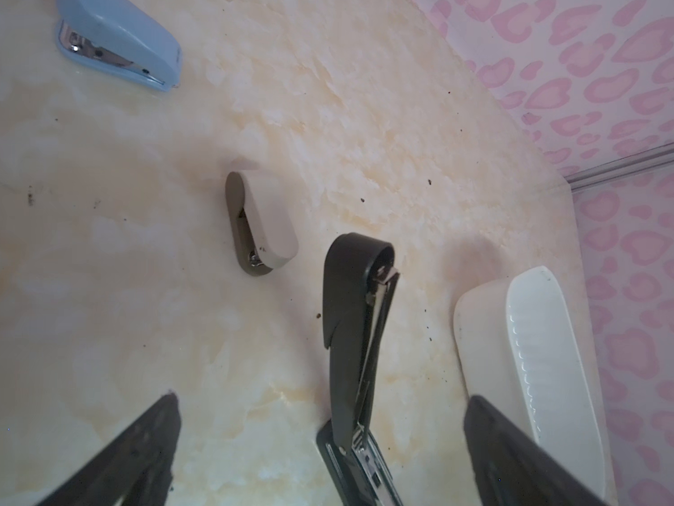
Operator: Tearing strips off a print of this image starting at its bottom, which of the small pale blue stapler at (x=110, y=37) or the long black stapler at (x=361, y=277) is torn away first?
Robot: the long black stapler
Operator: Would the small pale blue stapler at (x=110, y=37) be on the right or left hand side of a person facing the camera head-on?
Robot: right
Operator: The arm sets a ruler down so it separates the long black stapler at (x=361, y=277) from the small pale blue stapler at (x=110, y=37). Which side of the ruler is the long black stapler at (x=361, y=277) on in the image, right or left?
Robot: right
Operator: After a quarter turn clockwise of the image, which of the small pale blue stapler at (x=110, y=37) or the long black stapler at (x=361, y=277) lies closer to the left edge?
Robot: the long black stapler
